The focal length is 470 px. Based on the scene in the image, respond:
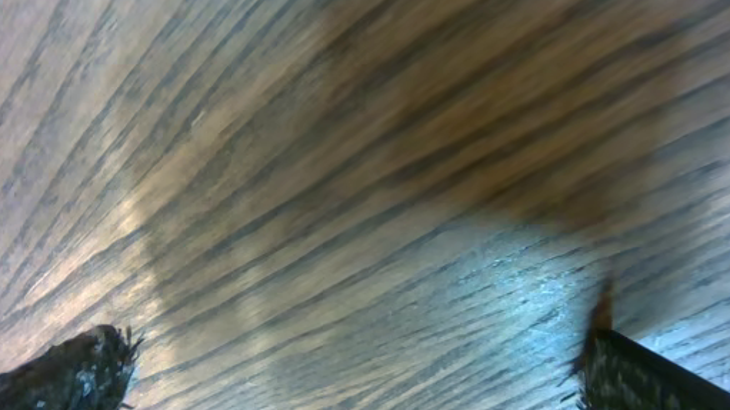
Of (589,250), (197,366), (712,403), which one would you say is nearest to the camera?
(712,403)

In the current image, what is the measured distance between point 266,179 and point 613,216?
0.066 m

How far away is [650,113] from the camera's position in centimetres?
7.3

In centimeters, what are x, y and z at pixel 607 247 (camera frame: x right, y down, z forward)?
(4.5, 0.8, 8.6)

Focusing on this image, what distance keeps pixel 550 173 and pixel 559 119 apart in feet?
0.033

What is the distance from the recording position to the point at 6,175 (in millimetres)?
106

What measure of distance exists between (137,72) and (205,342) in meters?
0.070

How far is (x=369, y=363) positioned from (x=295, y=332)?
0.064ft

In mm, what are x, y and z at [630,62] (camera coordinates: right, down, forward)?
(41, -22, 70)

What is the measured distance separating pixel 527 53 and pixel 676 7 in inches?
0.83

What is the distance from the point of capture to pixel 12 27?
3.42 inches

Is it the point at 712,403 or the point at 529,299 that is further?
the point at 529,299

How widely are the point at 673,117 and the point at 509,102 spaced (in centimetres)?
2.6

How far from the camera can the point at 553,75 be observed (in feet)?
0.240

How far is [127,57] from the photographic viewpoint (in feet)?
0.280

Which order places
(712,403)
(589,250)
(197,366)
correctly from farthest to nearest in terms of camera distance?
(197,366)
(589,250)
(712,403)

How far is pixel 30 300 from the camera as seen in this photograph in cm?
12.7

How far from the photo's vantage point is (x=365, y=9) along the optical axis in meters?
0.073

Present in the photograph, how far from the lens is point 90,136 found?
96mm

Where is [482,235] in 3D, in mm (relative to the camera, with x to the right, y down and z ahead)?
(23, 6, 90)

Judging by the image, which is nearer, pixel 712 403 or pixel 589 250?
pixel 712 403

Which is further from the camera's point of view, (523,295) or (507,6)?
(523,295)

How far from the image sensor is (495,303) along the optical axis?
9.7 cm
